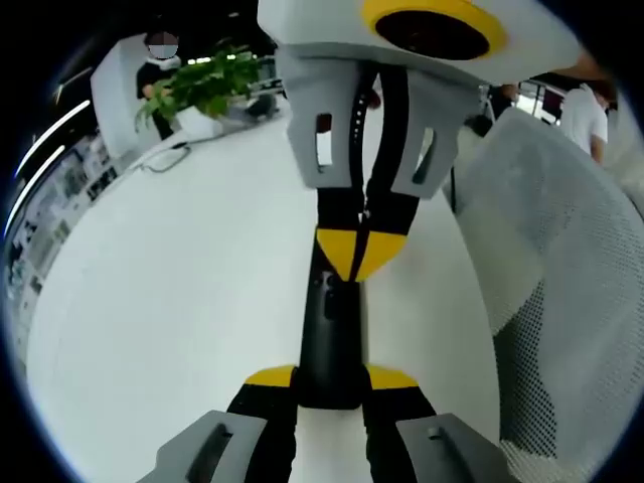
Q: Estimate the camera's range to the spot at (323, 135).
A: The depth is 15.1 inches.
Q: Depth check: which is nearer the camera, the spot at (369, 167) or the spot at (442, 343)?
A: The spot at (442, 343) is closer.
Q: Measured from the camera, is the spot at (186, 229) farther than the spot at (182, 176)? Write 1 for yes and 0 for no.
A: 0
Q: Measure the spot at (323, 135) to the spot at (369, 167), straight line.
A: Around 6.9 inches.
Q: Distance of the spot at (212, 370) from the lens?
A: About 4.7 inches from the camera.
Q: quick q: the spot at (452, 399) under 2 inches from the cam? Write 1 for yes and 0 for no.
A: 0
